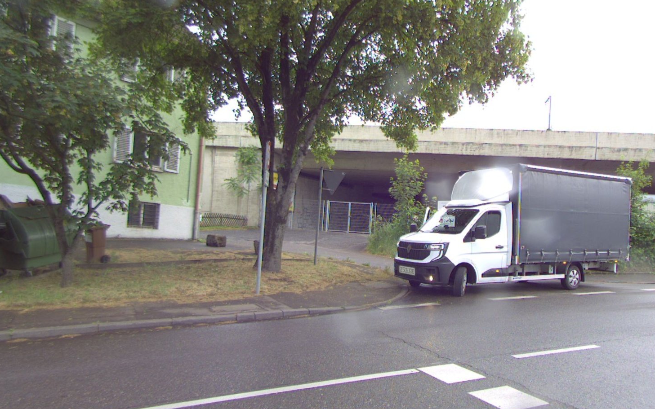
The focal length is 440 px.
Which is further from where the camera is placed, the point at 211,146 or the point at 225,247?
the point at 211,146

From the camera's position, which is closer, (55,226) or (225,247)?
(55,226)

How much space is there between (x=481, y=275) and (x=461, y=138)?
20329mm

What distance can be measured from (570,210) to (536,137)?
18.5 m

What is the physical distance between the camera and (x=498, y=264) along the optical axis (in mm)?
10940

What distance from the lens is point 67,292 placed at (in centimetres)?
860

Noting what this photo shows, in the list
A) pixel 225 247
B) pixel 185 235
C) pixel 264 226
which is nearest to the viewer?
pixel 264 226

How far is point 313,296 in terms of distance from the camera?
30.0ft

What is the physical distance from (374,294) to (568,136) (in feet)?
79.4

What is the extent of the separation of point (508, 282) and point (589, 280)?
3.13 m

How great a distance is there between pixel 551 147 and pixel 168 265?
84.4 feet

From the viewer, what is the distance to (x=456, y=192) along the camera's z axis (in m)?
11.9

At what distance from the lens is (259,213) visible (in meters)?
9.65

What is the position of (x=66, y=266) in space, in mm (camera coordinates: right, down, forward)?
(-5190, 1190, 9215)

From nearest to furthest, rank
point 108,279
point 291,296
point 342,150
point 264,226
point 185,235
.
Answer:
1. point 291,296
2. point 108,279
3. point 264,226
4. point 185,235
5. point 342,150

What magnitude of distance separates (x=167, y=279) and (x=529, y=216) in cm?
895

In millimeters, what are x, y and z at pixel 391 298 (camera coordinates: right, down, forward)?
(1398, 1983, 9522)

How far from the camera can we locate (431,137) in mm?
29863

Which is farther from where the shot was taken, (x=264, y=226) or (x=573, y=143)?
(x=573, y=143)

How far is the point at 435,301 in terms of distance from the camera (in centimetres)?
913

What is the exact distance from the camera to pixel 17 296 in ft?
26.6

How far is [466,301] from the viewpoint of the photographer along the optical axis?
34.5 ft

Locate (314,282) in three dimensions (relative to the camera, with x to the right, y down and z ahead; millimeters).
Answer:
(-317, 1812, 10635)
